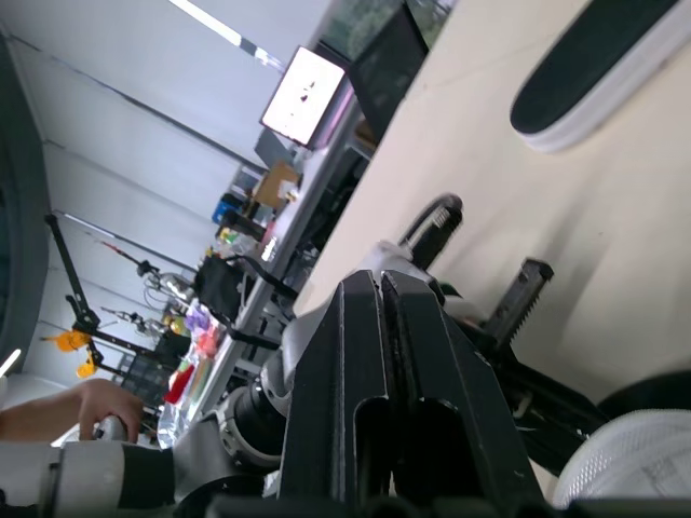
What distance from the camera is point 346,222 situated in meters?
0.667

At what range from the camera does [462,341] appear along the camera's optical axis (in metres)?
0.069

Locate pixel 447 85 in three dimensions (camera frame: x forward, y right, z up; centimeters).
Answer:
(52.2, 12.5, 21.9)

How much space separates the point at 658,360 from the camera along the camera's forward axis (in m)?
0.167

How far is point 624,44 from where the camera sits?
23.3cm

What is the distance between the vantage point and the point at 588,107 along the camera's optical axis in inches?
9.80

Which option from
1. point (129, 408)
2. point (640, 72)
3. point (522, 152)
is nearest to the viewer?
point (640, 72)

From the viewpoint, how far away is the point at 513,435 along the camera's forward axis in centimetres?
6.1

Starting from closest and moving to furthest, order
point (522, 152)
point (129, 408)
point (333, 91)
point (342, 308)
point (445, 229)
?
point (342, 308), point (445, 229), point (522, 152), point (129, 408), point (333, 91)

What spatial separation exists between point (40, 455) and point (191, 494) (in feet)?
0.344

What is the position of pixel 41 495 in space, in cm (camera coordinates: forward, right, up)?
(26.7, -19.7, -15.1)

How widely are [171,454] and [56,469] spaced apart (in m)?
0.074

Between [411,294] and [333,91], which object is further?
[333,91]

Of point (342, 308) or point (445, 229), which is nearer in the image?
point (342, 308)

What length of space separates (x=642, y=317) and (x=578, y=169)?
0.110 metres

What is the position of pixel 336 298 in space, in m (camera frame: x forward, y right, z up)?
(0.079, -0.002, -0.007)

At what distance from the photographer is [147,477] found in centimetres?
30.0

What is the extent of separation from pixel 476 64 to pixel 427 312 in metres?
0.475

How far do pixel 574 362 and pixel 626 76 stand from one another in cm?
16.5

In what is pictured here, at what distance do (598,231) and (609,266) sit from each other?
2.4cm

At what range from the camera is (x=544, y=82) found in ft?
0.945

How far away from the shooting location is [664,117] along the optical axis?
215mm
